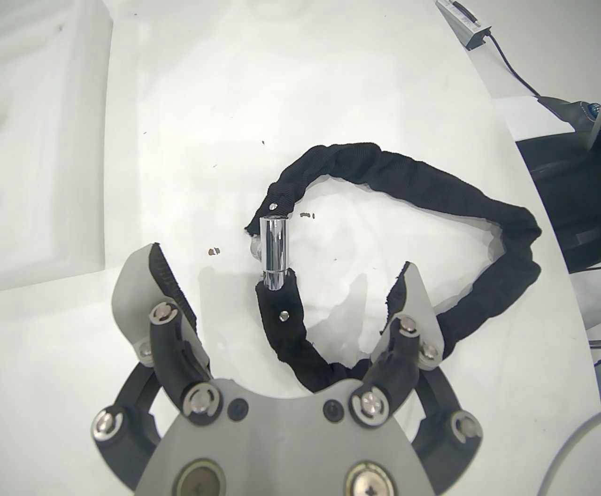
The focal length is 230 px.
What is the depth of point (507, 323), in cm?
16.3
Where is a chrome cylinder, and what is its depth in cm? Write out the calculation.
Pixel: (274, 226)
Endpoints: (273, 215), (275, 290)
Span in the image = √((275 − 273)² + (290 − 215)²) = 75 px
Real span ≈ 4.7 cm
Depth = focal length × real span ÷ span in the image = 230 × 4.7 ÷ 75 = 14.4 cm
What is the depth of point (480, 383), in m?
0.16
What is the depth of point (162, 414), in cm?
15.5
